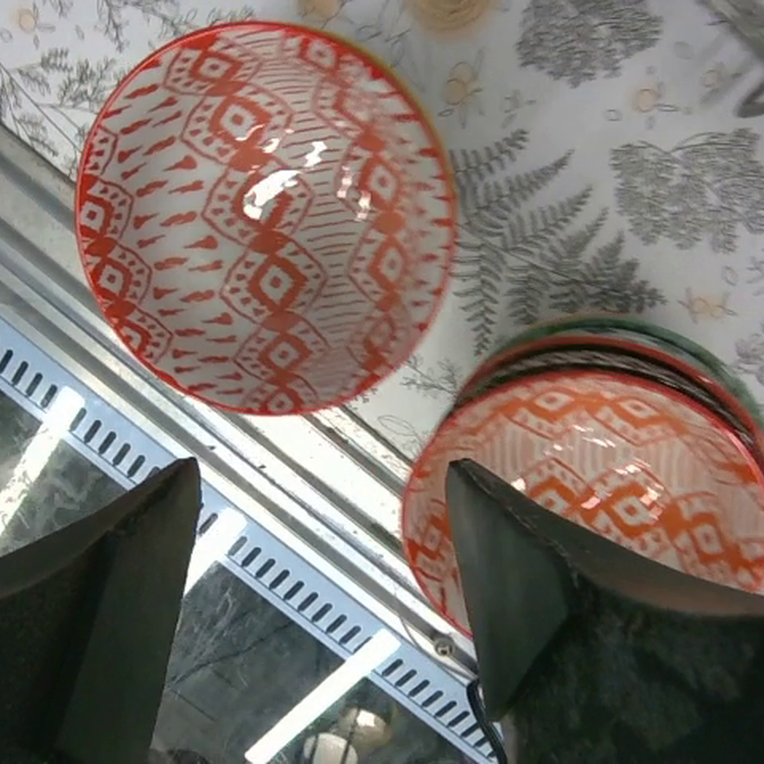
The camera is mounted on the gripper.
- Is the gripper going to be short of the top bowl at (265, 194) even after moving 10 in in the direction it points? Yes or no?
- no
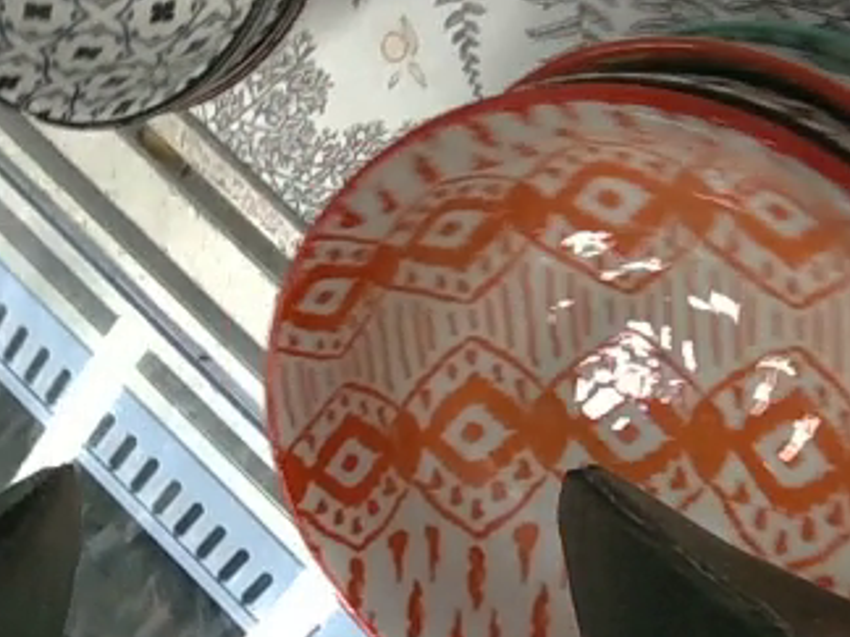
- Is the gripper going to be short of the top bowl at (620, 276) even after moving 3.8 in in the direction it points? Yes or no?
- no
